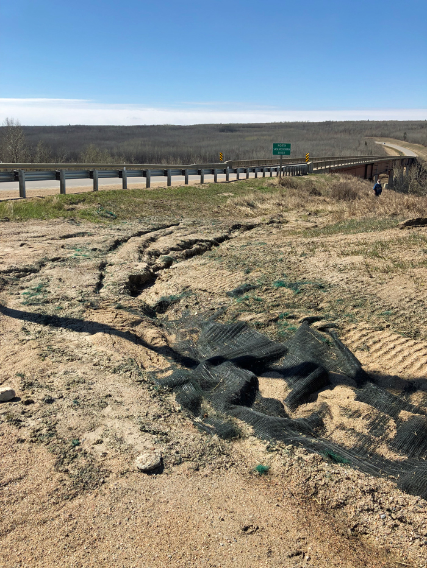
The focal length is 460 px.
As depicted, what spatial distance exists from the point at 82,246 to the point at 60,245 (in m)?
0.50

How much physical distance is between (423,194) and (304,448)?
1136 inches

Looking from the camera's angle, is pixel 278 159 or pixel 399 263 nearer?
pixel 399 263

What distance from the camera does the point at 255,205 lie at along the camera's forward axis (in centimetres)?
2006

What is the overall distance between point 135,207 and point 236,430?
1346 cm

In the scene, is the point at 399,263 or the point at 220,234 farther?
the point at 220,234

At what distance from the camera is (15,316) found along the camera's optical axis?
6621 mm

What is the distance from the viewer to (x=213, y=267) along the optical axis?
32.4 feet

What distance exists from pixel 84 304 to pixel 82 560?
4797mm

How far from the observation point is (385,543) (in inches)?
123

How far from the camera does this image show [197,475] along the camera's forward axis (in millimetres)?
3662

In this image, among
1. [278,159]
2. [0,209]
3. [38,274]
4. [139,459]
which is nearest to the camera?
[139,459]

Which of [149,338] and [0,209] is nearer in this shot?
[149,338]

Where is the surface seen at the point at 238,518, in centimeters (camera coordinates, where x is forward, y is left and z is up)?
(323, -17, -166)

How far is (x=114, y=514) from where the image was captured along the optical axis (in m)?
3.20

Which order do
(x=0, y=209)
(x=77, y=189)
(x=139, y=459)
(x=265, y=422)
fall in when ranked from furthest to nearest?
(x=77, y=189), (x=0, y=209), (x=265, y=422), (x=139, y=459)

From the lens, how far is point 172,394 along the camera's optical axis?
16.1 feet

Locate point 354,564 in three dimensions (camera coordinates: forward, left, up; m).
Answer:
(2.92, -0.90, -1.79)

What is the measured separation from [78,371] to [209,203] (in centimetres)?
1539

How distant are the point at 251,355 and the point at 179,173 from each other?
20099 millimetres

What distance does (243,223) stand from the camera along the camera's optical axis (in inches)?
637

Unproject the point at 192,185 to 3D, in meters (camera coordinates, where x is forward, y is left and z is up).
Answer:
(24.00, 1.10, 5.17)

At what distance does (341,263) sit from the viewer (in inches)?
366
